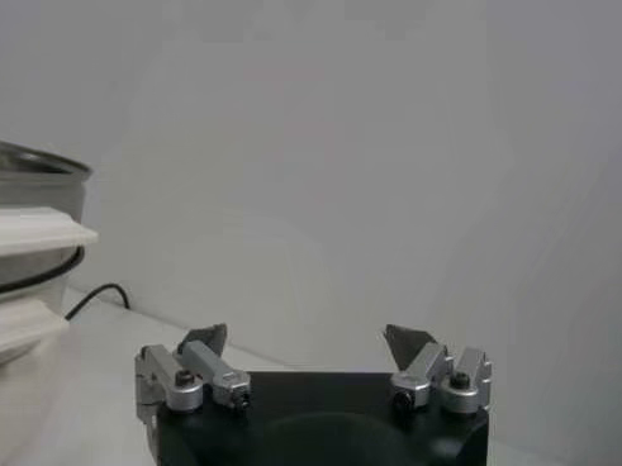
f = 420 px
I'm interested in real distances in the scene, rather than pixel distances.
Measured point to point, pixel [126, 70] and pixel [166, 266] are 291 mm apart.
Of the two, pixel [587, 71] and pixel [166, 266], the farther is pixel [166, 266].
Depth comparison of pixel [540, 296] and pixel [20, 242]: the farther is pixel [540, 296].
In this photo, of pixel [126, 70] and pixel [593, 182], the more distant one is pixel [126, 70].
Pixel [376, 313] is at a depth of 530 mm.
The distance separating pixel [587, 71] and pixel [593, 182] is roughly 115 mm.
